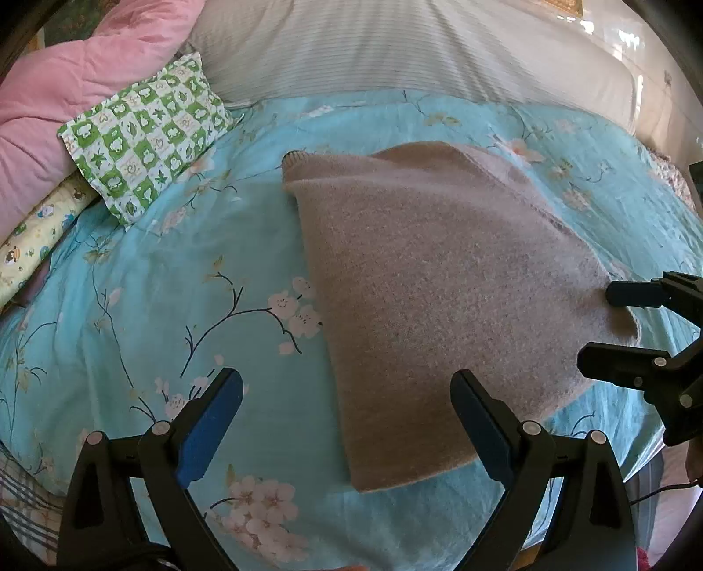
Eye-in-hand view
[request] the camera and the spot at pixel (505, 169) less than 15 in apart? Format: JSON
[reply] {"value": true}
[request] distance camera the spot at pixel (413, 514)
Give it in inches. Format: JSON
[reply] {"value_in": 4.7}
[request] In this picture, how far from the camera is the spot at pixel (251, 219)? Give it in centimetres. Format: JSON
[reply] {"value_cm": 27.6}
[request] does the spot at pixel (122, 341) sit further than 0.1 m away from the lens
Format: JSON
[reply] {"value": true}
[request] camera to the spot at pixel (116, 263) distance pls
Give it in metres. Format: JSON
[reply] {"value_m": 0.270}
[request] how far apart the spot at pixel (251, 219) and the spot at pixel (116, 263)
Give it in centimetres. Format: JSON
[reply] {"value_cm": 21.2}
